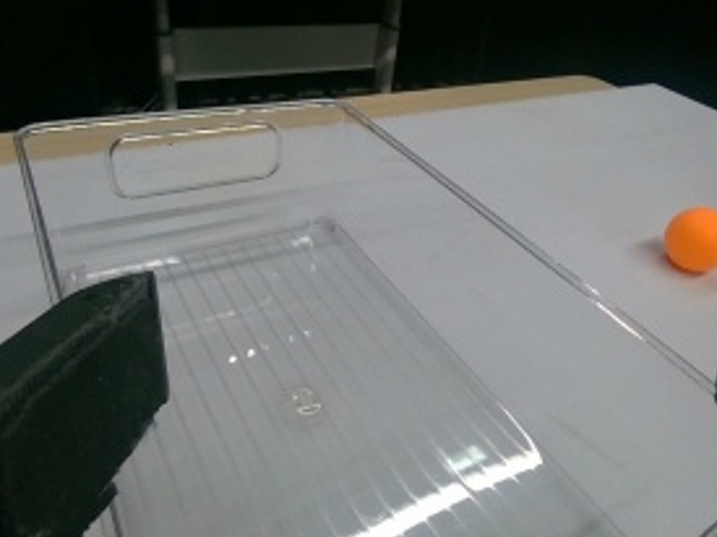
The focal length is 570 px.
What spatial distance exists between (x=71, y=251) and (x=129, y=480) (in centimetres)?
14.3

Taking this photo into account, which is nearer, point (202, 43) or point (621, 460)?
point (621, 460)

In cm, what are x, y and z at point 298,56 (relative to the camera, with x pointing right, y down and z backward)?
(-19.1, -68.9, -182.3)

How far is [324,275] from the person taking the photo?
304 millimetres

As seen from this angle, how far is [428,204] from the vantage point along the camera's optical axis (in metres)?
0.38

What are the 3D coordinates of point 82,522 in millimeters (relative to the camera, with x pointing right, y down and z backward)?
(-31, 29, -66)

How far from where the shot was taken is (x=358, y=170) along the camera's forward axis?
40.3 centimetres

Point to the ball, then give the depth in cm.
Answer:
(700, 241), 32.9 cm

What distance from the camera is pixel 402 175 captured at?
40.6 centimetres

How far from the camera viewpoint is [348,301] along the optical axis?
28.9 centimetres

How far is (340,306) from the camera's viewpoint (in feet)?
0.93

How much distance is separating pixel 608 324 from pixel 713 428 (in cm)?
7.1

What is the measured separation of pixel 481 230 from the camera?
0.36 meters

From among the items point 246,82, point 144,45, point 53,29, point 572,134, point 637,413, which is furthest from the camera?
point 246,82

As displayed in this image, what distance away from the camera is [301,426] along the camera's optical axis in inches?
8.87

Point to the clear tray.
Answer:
(202, 121)

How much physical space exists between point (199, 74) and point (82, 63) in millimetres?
490

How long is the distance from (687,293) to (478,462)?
0.20 m
